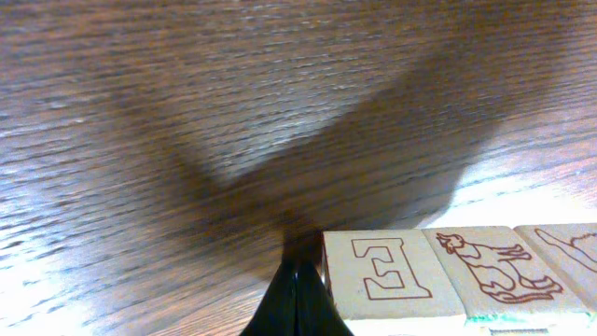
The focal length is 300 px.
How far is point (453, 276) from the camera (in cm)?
7.9
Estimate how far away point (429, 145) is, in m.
0.096
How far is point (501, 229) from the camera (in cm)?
9.6
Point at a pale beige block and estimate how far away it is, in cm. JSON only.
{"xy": [393, 292], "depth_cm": 7.6}
